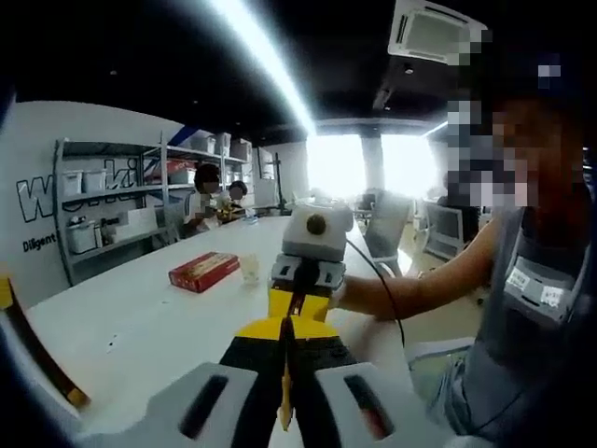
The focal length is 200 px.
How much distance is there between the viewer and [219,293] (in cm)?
54.3

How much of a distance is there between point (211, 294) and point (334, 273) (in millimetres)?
466

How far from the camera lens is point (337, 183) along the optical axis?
4.794m

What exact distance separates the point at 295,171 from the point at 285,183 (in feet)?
1.324

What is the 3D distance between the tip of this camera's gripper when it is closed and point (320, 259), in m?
0.115

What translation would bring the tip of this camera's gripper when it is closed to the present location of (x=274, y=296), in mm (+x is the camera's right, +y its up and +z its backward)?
(-14, -9, -36)

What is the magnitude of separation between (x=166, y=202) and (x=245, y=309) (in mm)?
2359

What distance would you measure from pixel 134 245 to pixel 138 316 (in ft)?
8.125

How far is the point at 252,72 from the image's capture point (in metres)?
2.119

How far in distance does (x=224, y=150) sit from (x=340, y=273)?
4.036m

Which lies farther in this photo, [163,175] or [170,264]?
[163,175]

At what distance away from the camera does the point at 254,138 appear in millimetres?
4985

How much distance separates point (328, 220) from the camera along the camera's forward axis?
0.223 metres

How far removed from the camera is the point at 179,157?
293.2cm

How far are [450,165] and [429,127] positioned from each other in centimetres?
113.3

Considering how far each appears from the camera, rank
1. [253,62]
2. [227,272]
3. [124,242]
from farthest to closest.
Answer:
[253,62]
[124,242]
[227,272]

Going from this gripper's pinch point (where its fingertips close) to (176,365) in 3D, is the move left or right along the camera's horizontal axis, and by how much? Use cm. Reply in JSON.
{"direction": "left", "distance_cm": 21.3}

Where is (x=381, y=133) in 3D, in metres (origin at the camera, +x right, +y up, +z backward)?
(2.267, 2.393, -4.347)

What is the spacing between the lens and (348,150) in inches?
181.31

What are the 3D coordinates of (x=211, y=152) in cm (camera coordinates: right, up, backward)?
(-152.6, 136.5, -325.0)

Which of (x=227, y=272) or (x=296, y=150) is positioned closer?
(x=227, y=272)

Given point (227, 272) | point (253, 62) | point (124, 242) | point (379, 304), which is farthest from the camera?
point (253, 62)

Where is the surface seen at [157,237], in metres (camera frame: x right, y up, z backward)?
(-1.951, -0.160, -2.329)

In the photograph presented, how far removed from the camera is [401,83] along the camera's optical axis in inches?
88.95

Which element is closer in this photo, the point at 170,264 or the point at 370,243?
the point at 170,264

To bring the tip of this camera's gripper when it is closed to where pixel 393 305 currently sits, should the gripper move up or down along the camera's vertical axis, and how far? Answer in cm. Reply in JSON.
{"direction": "down", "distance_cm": 11.2}

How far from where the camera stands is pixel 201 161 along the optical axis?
3478mm
